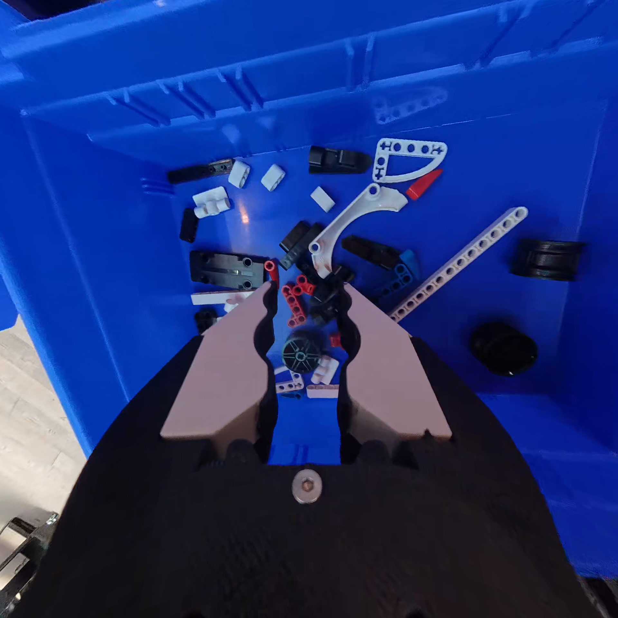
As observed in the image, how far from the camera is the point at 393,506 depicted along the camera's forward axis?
4.7cm

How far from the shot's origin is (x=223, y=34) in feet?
0.260

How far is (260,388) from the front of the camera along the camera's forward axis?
0.075m

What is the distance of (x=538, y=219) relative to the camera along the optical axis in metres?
0.157

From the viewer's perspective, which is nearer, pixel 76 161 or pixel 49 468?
pixel 76 161

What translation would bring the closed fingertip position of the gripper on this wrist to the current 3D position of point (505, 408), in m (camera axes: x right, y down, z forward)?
(0.137, 0.084, 0.027)

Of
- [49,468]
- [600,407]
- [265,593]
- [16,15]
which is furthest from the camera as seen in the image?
[49,468]

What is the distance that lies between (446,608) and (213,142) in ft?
0.626

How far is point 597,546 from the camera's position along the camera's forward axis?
11.1cm

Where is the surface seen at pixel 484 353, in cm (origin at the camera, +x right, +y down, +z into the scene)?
(11.7, 3.0, 17.2)

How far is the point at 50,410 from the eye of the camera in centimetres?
127.2

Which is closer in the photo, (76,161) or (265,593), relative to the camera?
(265,593)

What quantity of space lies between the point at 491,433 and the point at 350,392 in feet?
0.116

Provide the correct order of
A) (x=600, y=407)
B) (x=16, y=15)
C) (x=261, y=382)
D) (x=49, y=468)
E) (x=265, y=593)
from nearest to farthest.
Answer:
(x=265, y=593) → (x=261, y=382) → (x=16, y=15) → (x=600, y=407) → (x=49, y=468)

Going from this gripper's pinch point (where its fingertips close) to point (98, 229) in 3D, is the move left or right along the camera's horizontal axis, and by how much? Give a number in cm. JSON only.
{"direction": "left", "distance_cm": 11.0}

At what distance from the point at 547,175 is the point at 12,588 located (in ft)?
8.653

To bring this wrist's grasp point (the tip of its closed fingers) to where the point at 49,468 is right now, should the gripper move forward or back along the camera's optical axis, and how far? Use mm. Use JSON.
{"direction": "forward", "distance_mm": 1260}

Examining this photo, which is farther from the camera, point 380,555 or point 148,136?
point 148,136

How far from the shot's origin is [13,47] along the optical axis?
0.256 feet

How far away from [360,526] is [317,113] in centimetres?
15.6

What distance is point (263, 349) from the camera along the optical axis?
0.102 m

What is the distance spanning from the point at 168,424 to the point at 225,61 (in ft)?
0.384

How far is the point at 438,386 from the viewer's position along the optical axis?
76mm

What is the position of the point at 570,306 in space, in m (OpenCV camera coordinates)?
(0.168, -0.001, 0.167)

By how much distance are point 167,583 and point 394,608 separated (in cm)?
3.4

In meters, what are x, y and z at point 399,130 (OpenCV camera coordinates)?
(0.053, -0.104, 0.151)

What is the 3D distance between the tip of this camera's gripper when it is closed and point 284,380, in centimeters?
10.3
